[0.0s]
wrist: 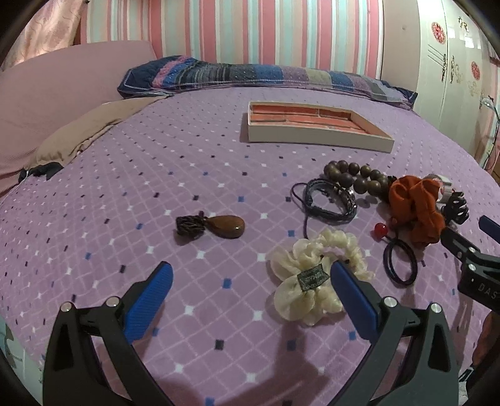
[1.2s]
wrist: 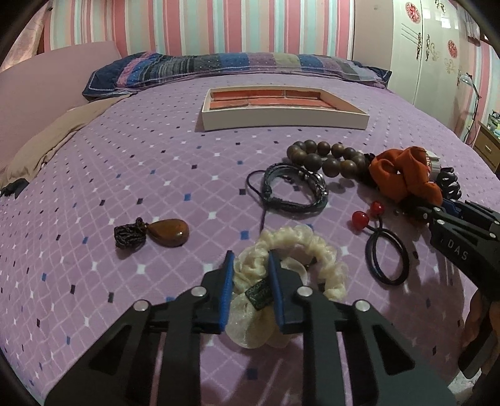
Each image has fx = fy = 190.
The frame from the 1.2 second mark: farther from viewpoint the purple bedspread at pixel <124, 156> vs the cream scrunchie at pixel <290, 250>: the purple bedspread
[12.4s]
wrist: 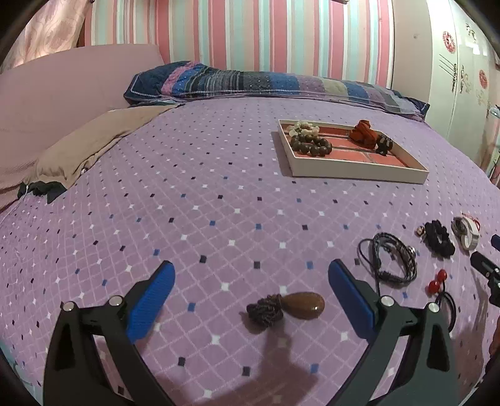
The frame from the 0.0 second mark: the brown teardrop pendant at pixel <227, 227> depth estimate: 0.179 m
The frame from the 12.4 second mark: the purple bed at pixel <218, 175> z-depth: 0.310 m
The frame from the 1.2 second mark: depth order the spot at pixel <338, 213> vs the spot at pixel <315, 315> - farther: the spot at pixel <338, 213>
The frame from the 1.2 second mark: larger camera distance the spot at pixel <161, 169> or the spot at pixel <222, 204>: the spot at pixel <161, 169>
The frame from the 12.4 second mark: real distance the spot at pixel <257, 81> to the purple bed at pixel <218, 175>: 0.950 m
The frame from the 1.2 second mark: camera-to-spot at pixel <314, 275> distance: 0.118 m
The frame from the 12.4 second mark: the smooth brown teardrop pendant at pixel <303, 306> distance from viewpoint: 0.141 m
